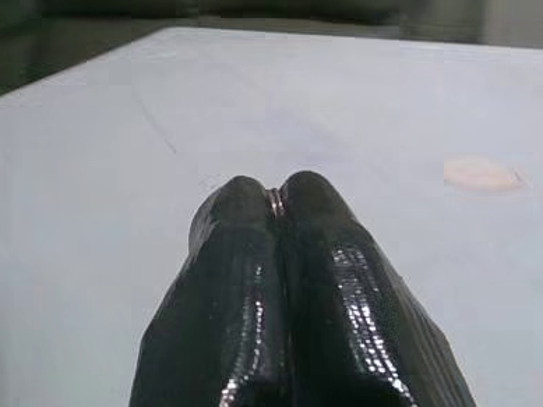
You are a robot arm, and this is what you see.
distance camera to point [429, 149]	376 mm
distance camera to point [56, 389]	181 mm
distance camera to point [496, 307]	232 mm
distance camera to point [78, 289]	228 mm
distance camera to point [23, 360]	191 mm
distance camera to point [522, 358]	207 mm
